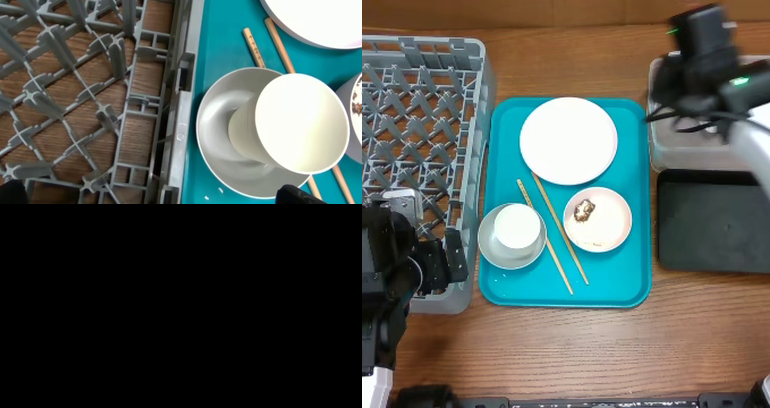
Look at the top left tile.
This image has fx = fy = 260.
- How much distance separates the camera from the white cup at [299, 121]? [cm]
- Around 21.6 cm.
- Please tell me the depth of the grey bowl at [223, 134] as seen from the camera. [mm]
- I'd estimate 286 mm.
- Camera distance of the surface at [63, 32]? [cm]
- Depth: 26.2 cm.
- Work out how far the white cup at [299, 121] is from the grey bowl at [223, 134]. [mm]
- About 87 mm.
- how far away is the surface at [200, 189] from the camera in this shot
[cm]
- The surface at [200, 189] sits about 27.2 cm away.
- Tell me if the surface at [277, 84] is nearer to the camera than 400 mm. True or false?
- True
